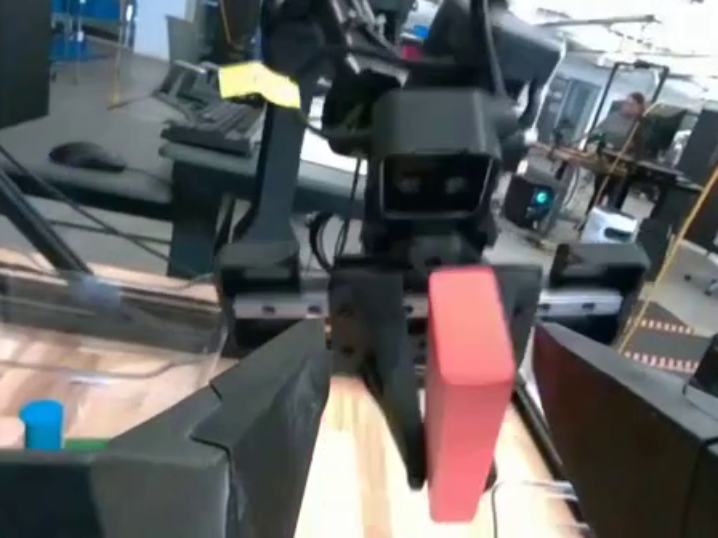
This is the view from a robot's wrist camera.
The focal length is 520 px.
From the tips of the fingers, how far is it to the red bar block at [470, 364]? About 0.008 m.
